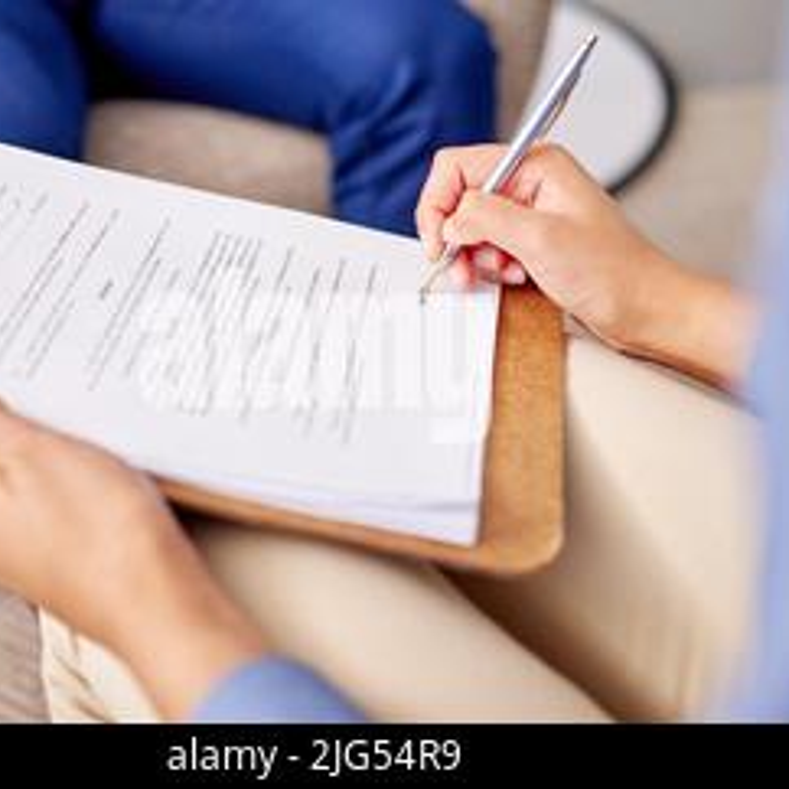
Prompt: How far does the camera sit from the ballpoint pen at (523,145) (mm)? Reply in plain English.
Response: I'd estimate 656 millimetres.

